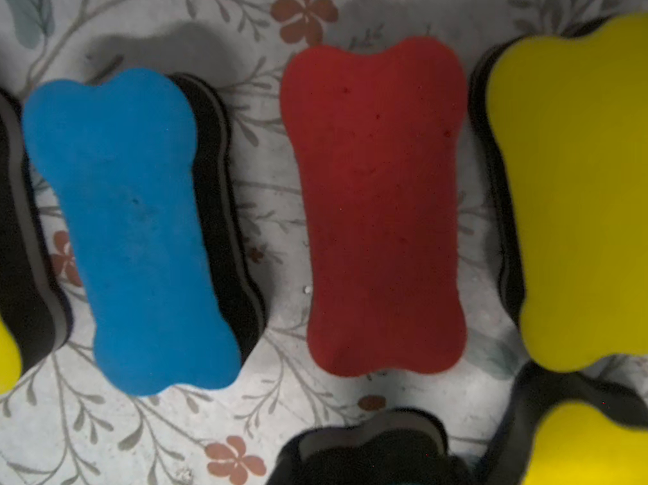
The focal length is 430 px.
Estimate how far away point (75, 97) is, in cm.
8.9
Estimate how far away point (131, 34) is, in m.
0.10
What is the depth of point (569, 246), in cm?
9.4
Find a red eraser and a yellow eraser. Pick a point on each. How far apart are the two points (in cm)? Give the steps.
Red eraser: at (371, 113), depth ~ 8.7 cm
Yellow eraser: at (585, 99), depth ~ 8.6 cm
Gap in the image plane ~ 4.3 cm
Depth gap = 8.7 - 8.6 = 0.1 cm
Distance = sqrt(gap in the image plane**2 + depth gap**2) = sqrt(4.3**2 + 0.1**2) = 4.3 cm
